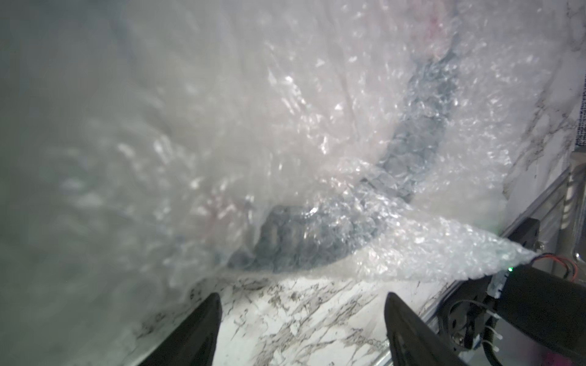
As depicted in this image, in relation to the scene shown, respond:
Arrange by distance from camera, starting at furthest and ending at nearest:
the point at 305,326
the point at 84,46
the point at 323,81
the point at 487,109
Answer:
1. the point at 487,109
2. the point at 305,326
3. the point at 323,81
4. the point at 84,46

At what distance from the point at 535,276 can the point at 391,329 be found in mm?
208

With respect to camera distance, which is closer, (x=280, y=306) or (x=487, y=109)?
(x=280, y=306)

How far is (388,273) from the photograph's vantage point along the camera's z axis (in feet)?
0.52

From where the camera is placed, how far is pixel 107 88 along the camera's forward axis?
6.9cm

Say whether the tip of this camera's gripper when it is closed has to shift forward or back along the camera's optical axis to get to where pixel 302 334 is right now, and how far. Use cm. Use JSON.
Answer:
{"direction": "forward", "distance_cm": 3.9}

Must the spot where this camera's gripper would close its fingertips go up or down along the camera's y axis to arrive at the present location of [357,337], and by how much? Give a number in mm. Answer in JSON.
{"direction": "down", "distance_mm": 62}

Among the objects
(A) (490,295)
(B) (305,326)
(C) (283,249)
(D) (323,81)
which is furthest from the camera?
(A) (490,295)

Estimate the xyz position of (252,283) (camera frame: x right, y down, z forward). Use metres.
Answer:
(-0.025, 0.049, 0.109)

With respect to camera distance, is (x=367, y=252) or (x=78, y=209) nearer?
(x=78, y=209)

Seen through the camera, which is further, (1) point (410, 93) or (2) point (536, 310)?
(2) point (536, 310)

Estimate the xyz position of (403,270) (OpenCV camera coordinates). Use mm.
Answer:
(84, 64, 165)

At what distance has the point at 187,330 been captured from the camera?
0.07 meters

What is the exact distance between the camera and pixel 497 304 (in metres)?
0.22

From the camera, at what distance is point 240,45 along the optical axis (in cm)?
8.1

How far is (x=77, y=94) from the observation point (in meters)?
0.07

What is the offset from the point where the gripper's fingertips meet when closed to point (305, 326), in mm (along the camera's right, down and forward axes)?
(4, 36, 39)

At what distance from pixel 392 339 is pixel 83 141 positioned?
0.13 metres

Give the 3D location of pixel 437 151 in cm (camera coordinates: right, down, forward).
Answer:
(9.9, -2.3, 14.6)

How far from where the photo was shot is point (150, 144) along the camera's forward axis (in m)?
0.08

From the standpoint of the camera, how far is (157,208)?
3.26 inches

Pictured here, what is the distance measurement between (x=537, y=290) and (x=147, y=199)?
0.31 m

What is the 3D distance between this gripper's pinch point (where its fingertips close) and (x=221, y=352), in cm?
5.4

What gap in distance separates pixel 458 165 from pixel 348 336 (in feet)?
0.50

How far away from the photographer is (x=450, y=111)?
0.14m

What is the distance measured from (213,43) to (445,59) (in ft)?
0.46
